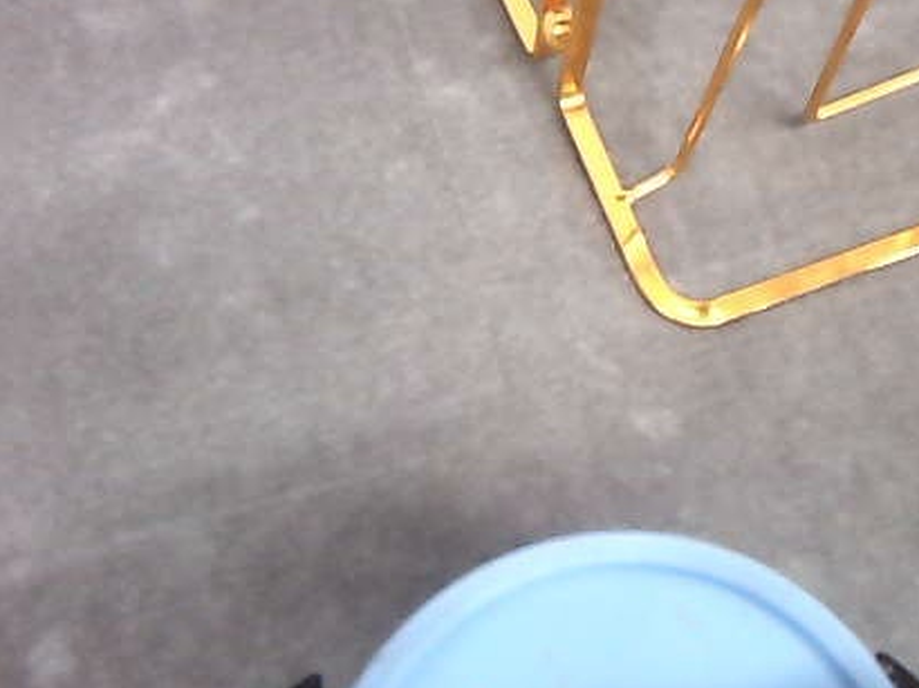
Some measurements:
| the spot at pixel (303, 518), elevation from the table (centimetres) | 0 |
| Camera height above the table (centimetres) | 20 |
